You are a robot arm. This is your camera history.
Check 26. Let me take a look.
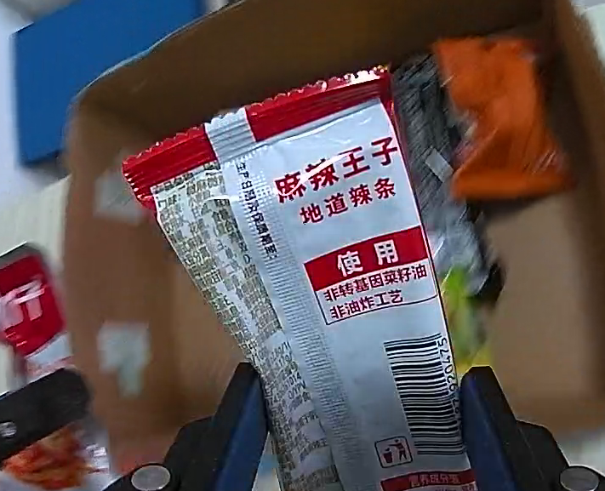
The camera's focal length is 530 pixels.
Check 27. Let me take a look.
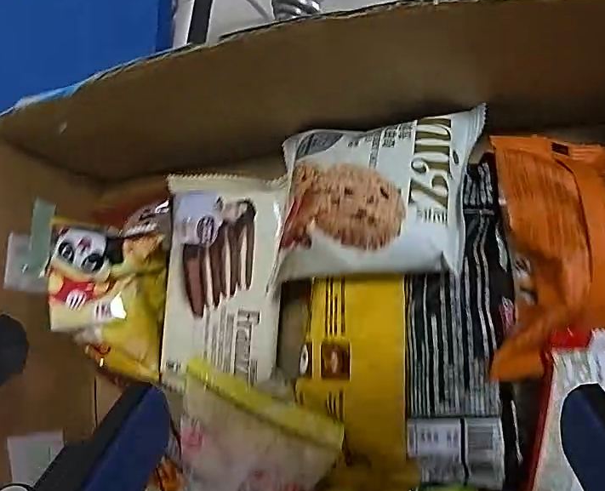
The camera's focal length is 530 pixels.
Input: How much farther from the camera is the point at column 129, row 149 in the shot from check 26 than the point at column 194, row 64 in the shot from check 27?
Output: 0.207 m
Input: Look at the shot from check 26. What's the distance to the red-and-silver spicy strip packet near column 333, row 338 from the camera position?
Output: Approximately 0.106 m
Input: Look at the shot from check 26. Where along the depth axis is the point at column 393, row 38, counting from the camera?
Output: Approximately 0.313 m
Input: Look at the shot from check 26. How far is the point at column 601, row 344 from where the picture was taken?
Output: Approximately 0.246 m
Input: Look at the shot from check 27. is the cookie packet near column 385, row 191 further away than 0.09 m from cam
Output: Yes
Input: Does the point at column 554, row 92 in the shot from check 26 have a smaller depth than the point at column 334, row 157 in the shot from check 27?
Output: No
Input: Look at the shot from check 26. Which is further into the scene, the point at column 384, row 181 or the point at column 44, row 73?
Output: The point at column 44, row 73
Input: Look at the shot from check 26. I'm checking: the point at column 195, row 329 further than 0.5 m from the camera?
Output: No
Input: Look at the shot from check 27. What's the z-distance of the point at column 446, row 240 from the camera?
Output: Approximately 0.183 m
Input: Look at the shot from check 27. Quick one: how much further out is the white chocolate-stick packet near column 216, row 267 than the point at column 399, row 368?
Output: Approximately 0.042 m
